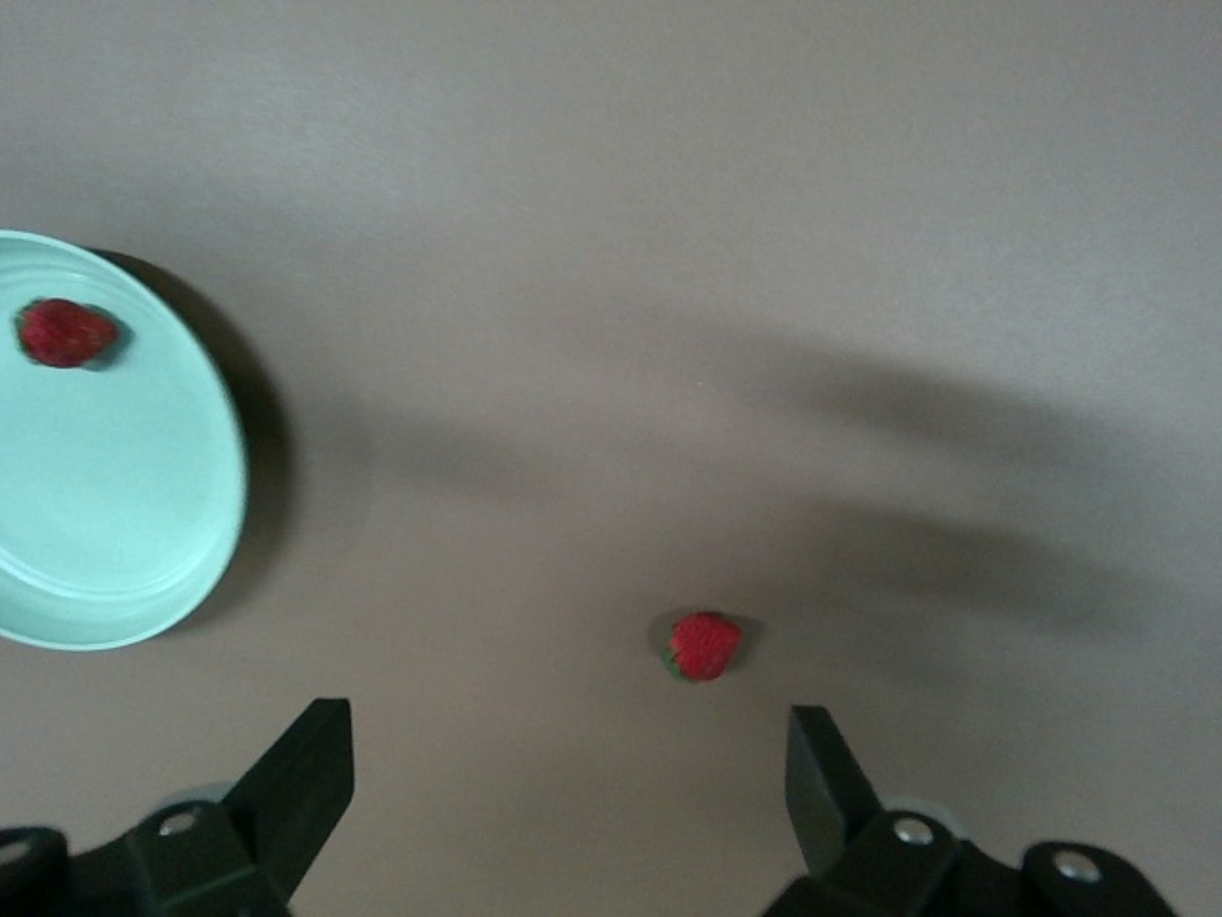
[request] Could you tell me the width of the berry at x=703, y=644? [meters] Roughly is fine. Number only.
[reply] 0.03
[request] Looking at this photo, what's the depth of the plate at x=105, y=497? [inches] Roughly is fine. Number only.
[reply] 14
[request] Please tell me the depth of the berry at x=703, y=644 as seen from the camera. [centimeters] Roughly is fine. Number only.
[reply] 34
